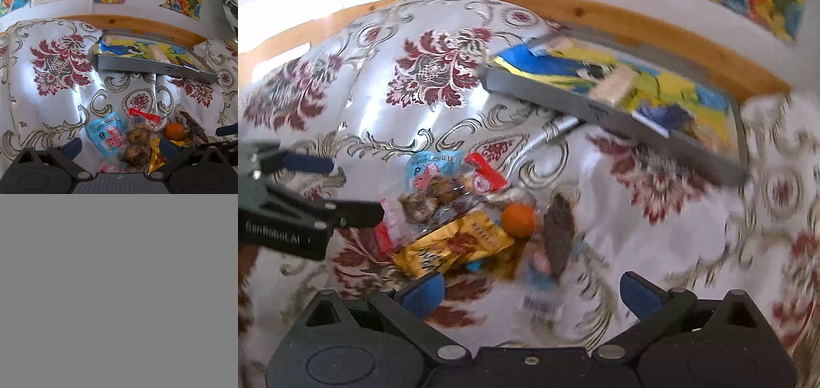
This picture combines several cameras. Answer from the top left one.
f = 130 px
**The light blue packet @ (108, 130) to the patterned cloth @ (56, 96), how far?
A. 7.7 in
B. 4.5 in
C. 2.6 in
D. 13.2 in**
B.

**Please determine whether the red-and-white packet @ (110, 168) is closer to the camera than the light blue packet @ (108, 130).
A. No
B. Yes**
B.

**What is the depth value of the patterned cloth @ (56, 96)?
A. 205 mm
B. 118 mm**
A.

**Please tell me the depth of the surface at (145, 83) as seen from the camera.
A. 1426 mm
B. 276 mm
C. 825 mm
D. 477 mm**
B.

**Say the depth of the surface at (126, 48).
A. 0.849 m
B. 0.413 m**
B.

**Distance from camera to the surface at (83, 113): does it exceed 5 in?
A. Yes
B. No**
A.

